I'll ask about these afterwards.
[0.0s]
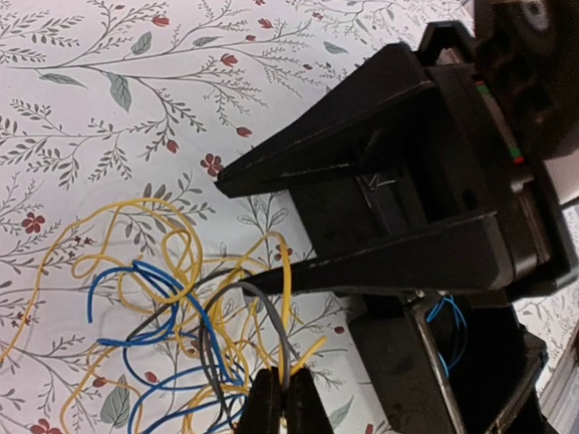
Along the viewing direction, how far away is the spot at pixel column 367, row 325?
217 mm

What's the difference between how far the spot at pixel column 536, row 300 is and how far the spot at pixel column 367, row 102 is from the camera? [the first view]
272 mm

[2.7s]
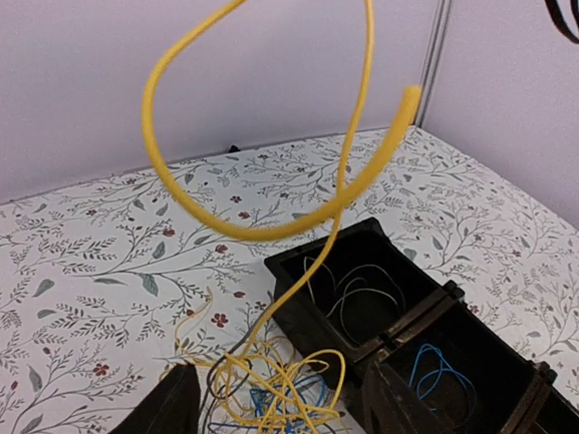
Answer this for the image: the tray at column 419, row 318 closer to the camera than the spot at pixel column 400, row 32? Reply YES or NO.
YES

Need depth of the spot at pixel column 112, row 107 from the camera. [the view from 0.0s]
212 mm

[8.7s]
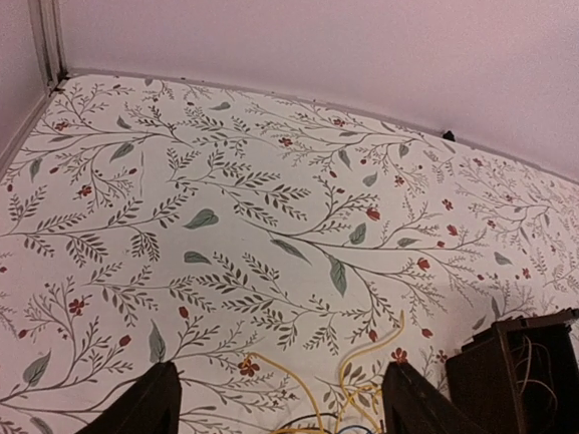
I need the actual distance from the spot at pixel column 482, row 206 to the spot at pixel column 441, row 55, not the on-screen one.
215 mm

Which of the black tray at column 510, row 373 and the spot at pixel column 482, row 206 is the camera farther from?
the spot at pixel column 482, row 206

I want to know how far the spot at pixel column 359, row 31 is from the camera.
389 mm

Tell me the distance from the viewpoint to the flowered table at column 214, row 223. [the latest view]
297 mm

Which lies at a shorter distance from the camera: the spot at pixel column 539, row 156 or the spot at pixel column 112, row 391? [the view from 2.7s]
the spot at pixel column 112, row 391

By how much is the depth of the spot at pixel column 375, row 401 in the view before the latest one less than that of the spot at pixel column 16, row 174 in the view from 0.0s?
97 mm

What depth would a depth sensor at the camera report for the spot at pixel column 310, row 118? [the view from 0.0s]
107 mm

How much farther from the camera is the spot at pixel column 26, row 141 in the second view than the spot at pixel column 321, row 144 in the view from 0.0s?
304 mm

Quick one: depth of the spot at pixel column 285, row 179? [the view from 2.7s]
558 mm

